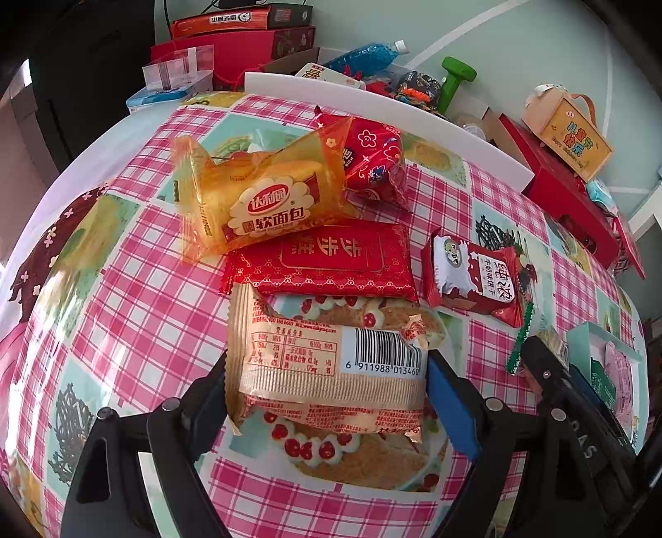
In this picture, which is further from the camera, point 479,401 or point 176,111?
point 176,111

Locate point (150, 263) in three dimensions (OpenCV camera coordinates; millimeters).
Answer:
(-116, -13, 135)

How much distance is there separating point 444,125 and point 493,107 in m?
0.353

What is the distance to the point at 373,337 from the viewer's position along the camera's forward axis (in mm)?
98

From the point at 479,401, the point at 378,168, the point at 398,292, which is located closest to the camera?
the point at 479,401

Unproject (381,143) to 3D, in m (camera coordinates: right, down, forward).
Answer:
(0.033, -0.090, 0.142)

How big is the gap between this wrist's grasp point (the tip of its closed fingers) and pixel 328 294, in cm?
3.1

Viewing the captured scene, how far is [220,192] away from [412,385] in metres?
0.119

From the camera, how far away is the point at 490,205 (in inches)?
8.21

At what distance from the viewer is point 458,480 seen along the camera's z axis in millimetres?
105

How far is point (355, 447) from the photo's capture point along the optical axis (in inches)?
4.34

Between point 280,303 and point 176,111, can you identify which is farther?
point 176,111

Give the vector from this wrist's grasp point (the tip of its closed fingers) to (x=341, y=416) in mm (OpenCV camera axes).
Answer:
(5, 16, -41)

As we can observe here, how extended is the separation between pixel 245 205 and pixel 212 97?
0.723 feet

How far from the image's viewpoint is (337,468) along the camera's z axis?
0.104 metres

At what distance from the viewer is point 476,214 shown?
0.199 m

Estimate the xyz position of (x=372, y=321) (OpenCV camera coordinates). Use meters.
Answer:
(0.025, 0.021, 0.145)

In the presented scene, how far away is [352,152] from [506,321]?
0.516 ft

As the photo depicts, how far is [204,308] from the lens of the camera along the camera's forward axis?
0.426 feet

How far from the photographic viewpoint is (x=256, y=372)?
87mm

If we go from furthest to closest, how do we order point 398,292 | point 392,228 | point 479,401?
point 392,228, point 398,292, point 479,401

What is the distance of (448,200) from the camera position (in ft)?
0.650

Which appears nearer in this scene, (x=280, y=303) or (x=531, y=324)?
(x=280, y=303)

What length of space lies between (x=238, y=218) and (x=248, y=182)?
1.8cm

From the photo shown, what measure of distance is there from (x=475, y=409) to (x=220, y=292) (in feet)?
0.440

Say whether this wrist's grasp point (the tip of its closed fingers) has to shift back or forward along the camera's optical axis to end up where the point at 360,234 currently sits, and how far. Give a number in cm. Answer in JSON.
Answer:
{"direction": "forward", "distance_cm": 2.6}

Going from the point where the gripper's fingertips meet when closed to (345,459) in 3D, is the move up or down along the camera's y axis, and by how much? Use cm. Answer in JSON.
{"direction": "down", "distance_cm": 5.3}
